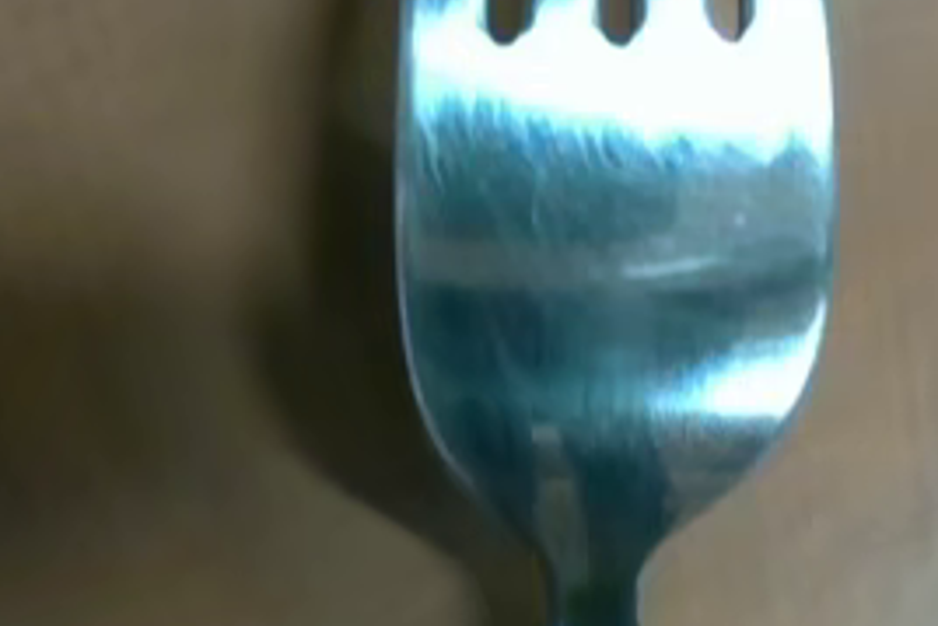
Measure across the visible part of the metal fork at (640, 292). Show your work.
True size ≈ 3.0 cm
Opposite edges: (400, 292), (827, 292)
Size in the image = 827 - 400 = 427 px
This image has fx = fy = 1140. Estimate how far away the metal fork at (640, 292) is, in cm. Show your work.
Distance = focal length * true size / size in the image = 1140 * 3.0 / 427 = 8.0 cm
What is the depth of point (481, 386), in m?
0.079
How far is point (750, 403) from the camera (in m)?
0.081
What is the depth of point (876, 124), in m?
0.087
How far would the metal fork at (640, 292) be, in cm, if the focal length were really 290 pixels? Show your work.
Distance = focal length * true size / size in the image = 290 * 3.0 / 427 = 2.0 cm
